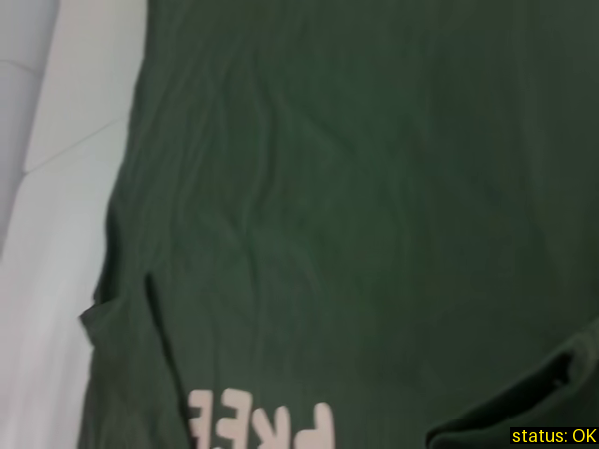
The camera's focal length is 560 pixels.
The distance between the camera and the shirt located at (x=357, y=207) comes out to 35.6 cm.
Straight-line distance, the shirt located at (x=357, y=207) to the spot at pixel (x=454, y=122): 7.8 cm.
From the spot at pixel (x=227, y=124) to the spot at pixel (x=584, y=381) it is 35.4 cm.
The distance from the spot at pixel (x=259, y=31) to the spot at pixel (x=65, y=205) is 38.7 cm.
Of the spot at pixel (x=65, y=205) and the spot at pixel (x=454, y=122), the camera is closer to the spot at pixel (x=454, y=122).
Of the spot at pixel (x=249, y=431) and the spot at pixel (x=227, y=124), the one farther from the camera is the spot at pixel (x=227, y=124).
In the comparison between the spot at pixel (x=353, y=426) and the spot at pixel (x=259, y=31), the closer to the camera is the spot at pixel (x=353, y=426).
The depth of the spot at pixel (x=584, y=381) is 23.2 cm.
